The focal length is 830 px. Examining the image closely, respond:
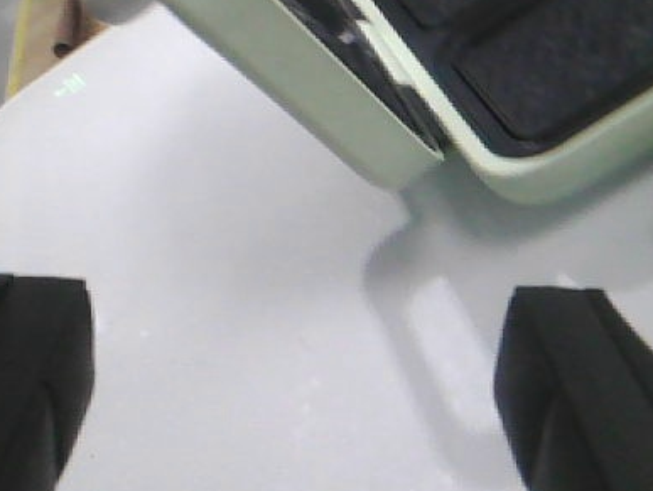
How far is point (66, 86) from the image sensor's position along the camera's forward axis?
0.84 m

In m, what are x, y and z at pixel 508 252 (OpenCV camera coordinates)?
(0.092, 0.003, 0.423)

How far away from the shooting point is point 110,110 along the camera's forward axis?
75.3 centimetres

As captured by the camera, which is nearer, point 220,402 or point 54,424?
point 54,424

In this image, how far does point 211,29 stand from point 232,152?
32.7 centimetres

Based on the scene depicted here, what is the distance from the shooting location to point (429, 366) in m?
0.41

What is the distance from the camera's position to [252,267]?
1.708 ft

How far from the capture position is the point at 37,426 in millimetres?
91

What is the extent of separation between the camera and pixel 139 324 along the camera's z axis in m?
0.55

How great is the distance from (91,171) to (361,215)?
0.31 meters

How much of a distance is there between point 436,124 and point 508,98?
0.122 ft

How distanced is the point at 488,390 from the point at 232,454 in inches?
5.59

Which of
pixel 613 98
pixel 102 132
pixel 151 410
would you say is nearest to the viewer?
pixel 613 98

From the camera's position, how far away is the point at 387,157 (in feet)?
1.10

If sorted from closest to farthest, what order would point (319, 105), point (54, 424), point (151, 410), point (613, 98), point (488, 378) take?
point (54, 424) → point (319, 105) → point (613, 98) → point (488, 378) → point (151, 410)

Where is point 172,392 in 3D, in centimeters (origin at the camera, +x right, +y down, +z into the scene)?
(-9.0, 8.5, 49.5)

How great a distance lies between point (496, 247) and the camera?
0.43 metres

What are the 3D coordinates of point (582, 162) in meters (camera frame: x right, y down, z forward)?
(0.113, -0.037, 0.368)

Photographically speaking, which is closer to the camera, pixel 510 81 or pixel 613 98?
pixel 613 98

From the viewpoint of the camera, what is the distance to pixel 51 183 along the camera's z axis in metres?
0.73

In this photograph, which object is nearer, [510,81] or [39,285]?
[39,285]

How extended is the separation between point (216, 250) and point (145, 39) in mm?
351

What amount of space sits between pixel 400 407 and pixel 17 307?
0.32 m
